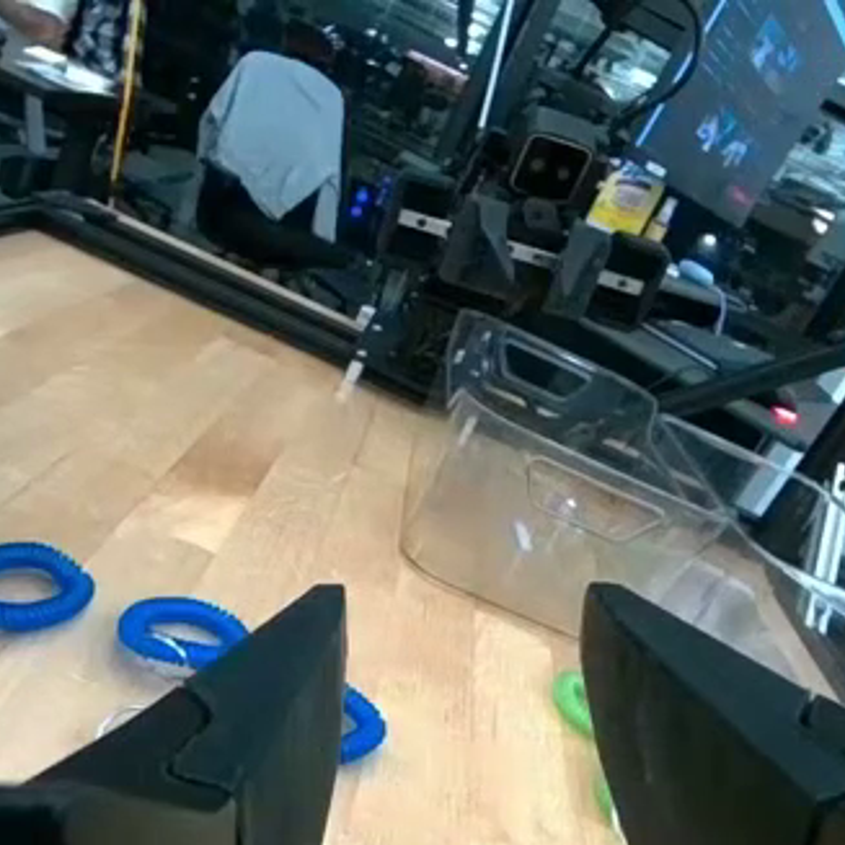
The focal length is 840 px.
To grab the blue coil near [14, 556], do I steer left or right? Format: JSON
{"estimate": "left"}

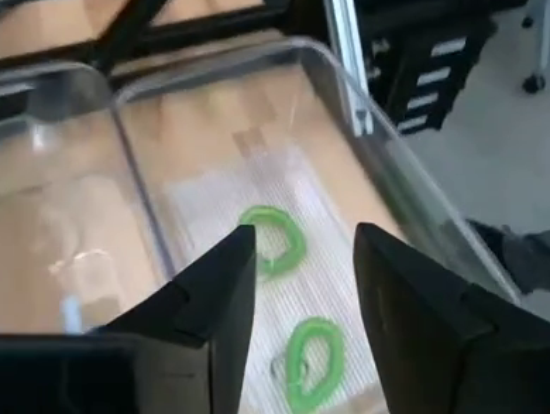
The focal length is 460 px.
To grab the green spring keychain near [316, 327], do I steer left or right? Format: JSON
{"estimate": "right"}

